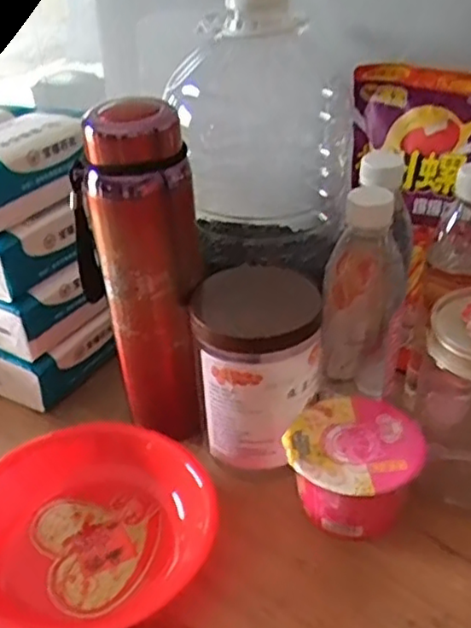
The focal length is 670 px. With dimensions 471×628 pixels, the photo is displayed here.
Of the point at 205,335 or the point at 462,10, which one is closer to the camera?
the point at 205,335

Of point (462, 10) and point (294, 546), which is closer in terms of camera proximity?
point (294, 546)

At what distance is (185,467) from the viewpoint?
523 mm

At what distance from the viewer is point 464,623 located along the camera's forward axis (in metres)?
0.440

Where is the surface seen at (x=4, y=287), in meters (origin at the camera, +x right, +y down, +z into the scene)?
(-0.191, -0.022, 0.554)

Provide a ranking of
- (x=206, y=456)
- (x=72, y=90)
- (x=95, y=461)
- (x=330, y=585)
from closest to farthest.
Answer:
(x=330, y=585)
(x=95, y=461)
(x=206, y=456)
(x=72, y=90)

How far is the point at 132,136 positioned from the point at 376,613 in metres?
0.362

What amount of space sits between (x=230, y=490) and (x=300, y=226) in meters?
0.323

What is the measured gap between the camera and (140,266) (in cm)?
50.2

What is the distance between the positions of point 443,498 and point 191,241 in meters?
0.281

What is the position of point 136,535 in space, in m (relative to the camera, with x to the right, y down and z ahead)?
(-0.076, 0.169, 0.500)

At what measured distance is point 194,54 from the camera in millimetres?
584

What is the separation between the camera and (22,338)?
57.9cm

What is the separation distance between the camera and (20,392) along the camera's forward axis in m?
0.634

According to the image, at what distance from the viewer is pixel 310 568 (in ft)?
1.567

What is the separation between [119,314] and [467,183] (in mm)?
274

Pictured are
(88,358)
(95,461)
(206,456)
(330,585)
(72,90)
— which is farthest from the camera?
(72,90)

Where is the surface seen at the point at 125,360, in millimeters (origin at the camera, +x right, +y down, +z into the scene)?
(-92, 39, 553)

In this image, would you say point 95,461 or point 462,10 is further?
point 462,10

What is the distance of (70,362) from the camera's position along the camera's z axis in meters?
0.617

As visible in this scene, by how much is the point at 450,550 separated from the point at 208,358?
0.742ft

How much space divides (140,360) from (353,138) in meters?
0.273

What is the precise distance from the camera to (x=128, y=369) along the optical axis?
556 mm
